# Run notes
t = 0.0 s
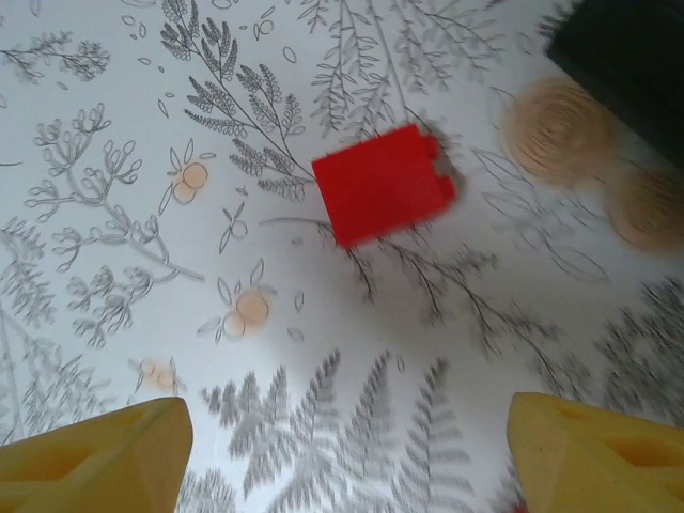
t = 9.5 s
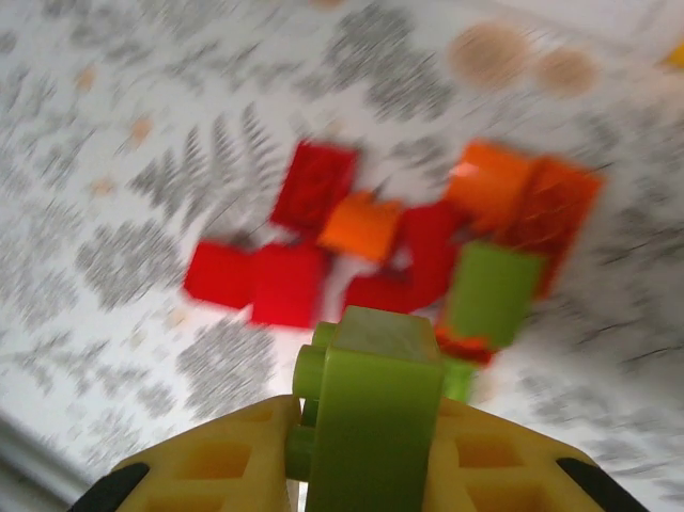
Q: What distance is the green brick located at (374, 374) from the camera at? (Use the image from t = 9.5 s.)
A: 67 mm
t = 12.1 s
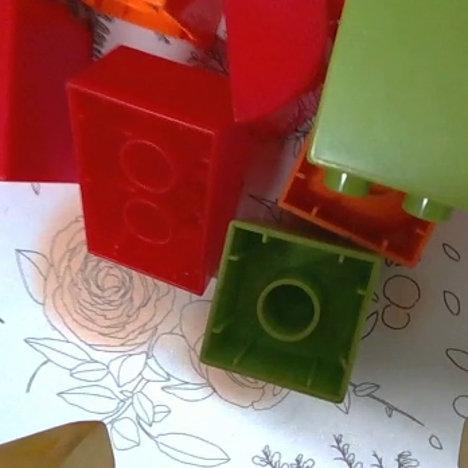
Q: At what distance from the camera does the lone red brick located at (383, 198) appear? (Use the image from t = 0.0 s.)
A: 139 mm
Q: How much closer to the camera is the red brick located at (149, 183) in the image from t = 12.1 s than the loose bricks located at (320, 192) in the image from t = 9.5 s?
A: 102 mm
